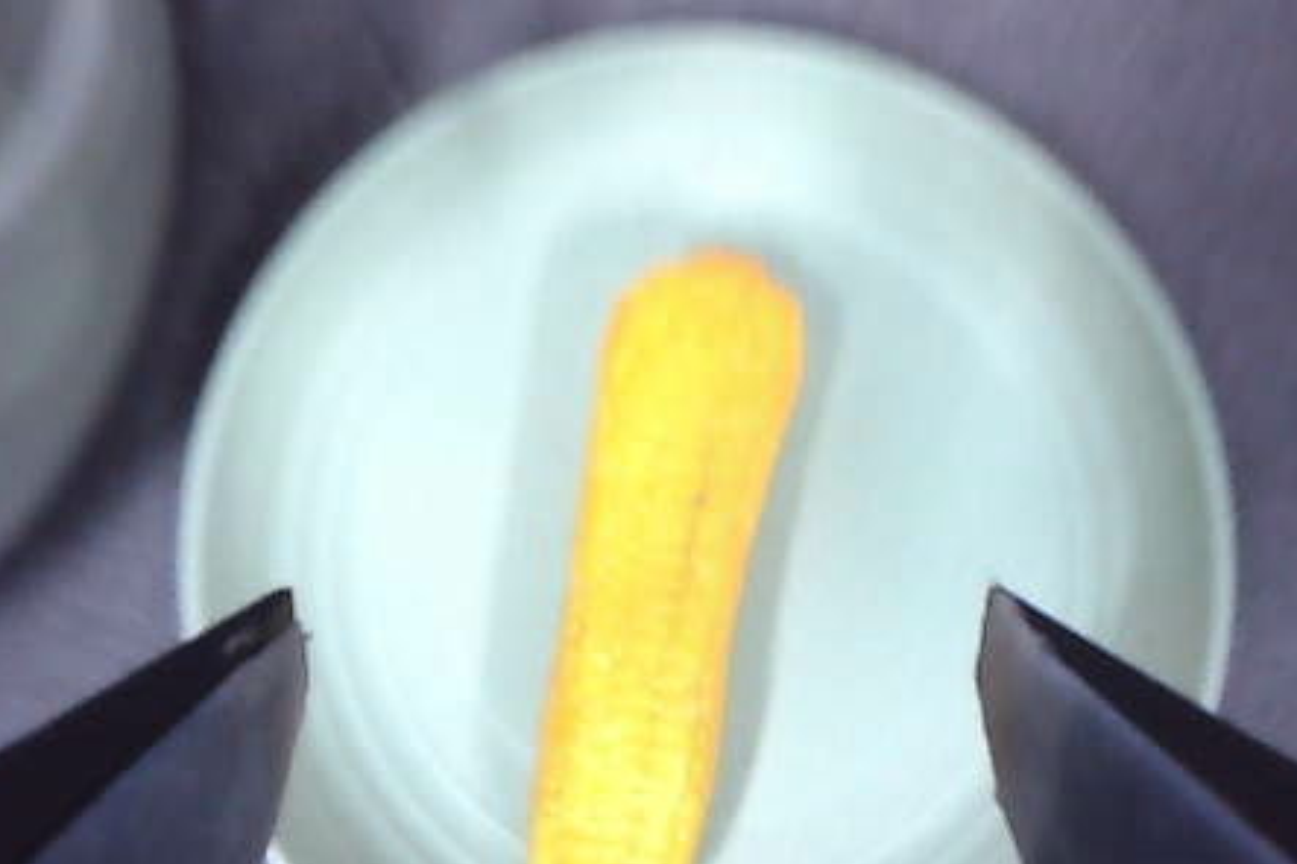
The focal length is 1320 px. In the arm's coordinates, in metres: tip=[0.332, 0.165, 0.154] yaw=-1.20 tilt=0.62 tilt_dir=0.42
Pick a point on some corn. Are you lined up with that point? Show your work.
Corn: at (666, 596)
Where the gripper would land, going straight down: (660, 654)
Offset right in the picture ≈ 0.001 m
Offset up in the picture ≈ 0.010 m
Picture right, in the arm's axes = (cos(yaw), sin(yaw)) = (cos(-1.20), sin(-1.20)) = (0.362, -0.932)
Picture up, in the arm's axes = (-sin(yaw), cos(yaw)) = (0.932, 0.362)
Move = offset right * picture right + offset up * picture up = 0.001 * (0.362, -0.932) + 0.010 * (0.932, 0.362) = (0.010, 0.003) m
Target = tip + move = (0.332, 0.165) + (0.010, 0.003) = (0.342, 0.168) m
Distance to move = sqrt(0.010^2 + 0.003^2) = 0.010 m
Lined up (within 0.02 m)? 0.010 < 0.02, so yes
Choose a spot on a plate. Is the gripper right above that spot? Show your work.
Plate: at (1005, 399)
Where the gripper would land, going straight down: (660, 654)
Offset right in the picture ≈ 0.071 m
Offset up in the picture ≈ 0.054 m
Picture right, in the arm's axes = (cos(yaw), sin(yaw)) = (cos(-1.20), sin(-1.20)) = (0.362, -0.932)
Picture up, in the arm's axes = (-sin(yaw), cos(yaw)) = (0.932, 0.362)
Move = offset right * picture right + offset up * picture up = 0.071 * (0.362, -0.932) + 0.054 * (0.932, 0.362) = (0.076, -0.047) m
Target = tip + move = (0.332, 0.165) + (0.076, -0.047) = (0.408, 0.118) m
Distance to move = sqrt(0.076^2 + (-0.047)^2) = 0.089 m
Lined up (within 0.02 m)? 0.089 >= 0.02, so no
